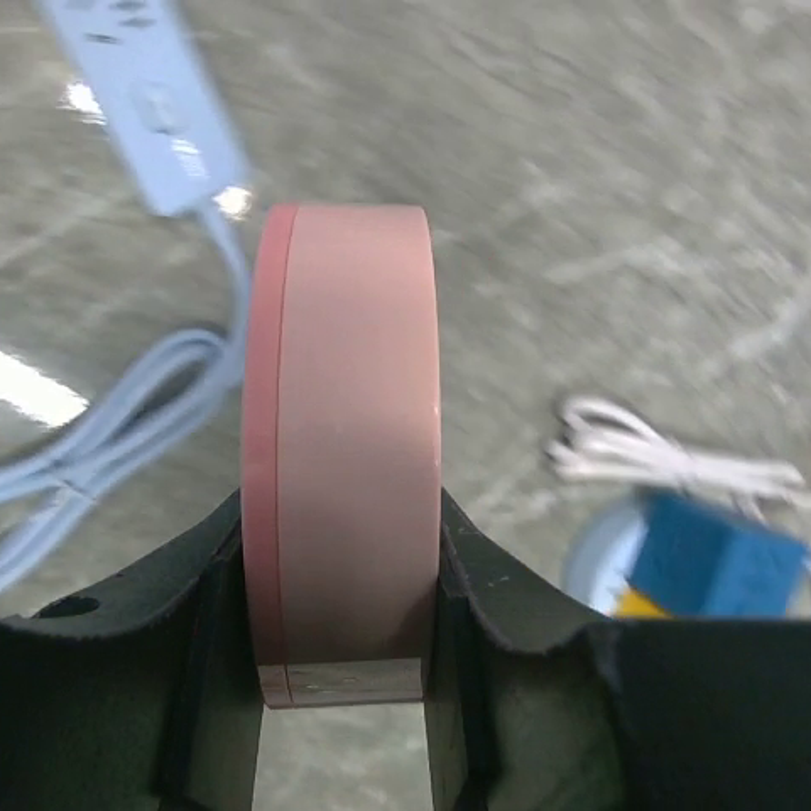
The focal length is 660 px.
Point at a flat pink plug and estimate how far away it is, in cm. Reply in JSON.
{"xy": [342, 389], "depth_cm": 9.5}
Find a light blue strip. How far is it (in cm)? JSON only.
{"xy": [152, 102], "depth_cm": 25.8}
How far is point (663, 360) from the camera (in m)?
0.398
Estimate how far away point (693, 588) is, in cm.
34.3
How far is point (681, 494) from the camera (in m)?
0.397
